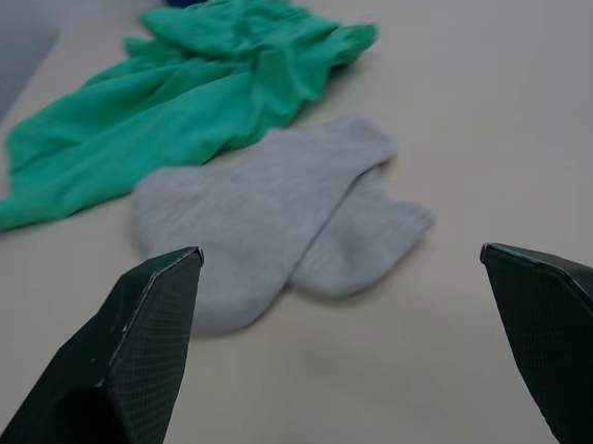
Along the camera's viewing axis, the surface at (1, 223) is 27.6 cm out.
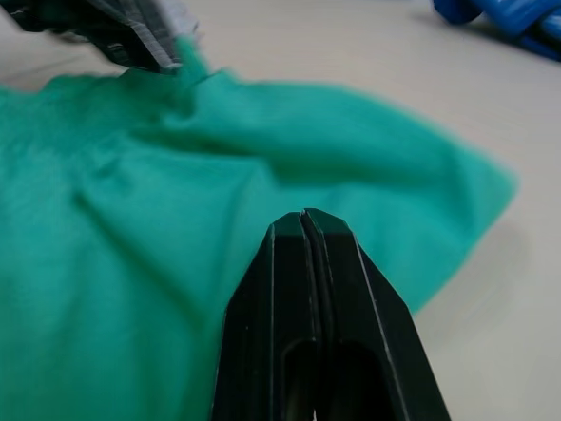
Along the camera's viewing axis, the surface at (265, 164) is 14.4 cm out.
